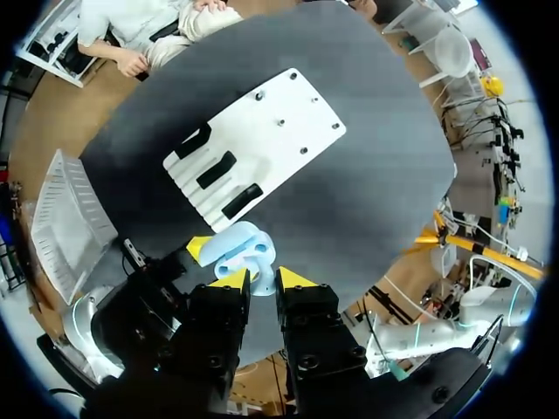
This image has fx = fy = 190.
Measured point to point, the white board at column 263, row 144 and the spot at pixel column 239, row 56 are 0.20 meters apart.
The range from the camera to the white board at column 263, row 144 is 0.29 meters.
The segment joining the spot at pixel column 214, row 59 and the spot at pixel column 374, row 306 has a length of 1.75 meters.
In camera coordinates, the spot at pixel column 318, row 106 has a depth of 0.29 meters.
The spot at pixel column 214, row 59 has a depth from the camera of 0.27 meters.
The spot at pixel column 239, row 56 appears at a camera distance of 0.27 meters.
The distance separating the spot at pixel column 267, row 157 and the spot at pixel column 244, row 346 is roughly 0.42 meters.
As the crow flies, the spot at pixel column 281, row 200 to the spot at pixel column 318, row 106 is 0.19 meters.
